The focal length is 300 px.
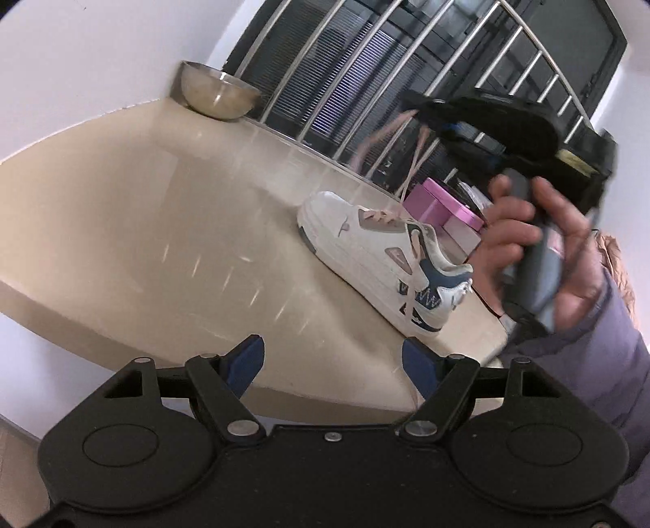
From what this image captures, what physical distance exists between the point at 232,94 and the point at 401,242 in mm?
530

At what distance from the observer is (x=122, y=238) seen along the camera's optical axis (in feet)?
0.677

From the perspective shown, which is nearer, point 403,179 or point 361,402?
point 361,402

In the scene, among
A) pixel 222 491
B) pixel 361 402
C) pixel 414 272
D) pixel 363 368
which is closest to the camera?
pixel 222 491

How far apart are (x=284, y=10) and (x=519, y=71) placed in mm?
855

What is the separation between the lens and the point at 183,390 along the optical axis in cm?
8.1

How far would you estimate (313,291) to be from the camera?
1.026 feet

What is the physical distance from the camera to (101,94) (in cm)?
29.8

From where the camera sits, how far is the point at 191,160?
39.3 cm

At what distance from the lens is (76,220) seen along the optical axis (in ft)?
0.598

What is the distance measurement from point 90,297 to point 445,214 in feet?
3.059

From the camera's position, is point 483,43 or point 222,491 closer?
point 222,491

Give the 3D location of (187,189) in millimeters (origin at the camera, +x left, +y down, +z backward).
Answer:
(176, -92, -325)

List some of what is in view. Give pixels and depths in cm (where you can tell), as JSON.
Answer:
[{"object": "steel bowl", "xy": [215, 91], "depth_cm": 54.6}, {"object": "purple sleeve", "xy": [589, 366]}, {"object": "pink box", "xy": [443, 203], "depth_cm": 86.3}, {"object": "beige tabletop", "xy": [141, 228], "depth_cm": 23.0}, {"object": "white sneaker", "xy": [366, 248], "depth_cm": 33.5}, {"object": "pink lace", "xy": [412, 171]}]

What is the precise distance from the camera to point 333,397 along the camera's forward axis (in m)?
0.213

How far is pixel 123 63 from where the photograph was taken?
0.997 ft

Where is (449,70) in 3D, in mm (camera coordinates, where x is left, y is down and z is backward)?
(-399, -666, -814)

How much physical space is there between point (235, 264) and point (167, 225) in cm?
7.9
